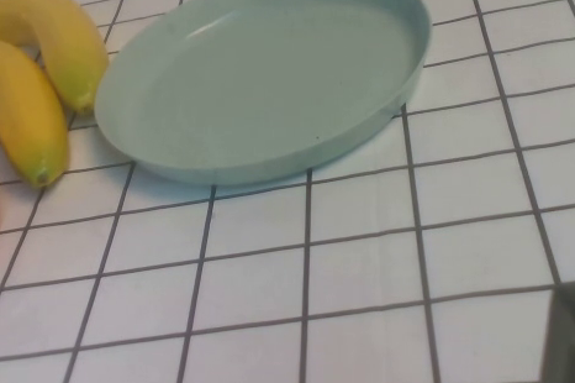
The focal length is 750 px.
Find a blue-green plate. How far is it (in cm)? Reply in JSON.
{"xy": [278, 69], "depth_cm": 44.0}
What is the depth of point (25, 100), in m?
0.403
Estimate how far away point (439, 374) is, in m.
0.269
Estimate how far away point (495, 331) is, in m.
0.277
